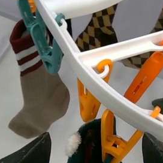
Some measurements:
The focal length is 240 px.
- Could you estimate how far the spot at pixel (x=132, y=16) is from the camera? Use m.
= 0.706
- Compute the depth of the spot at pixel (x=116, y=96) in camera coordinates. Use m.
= 0.137
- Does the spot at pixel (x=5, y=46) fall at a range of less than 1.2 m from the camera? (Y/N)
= Y
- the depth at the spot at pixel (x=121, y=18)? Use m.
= 0.723
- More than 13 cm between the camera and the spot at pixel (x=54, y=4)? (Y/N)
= Y
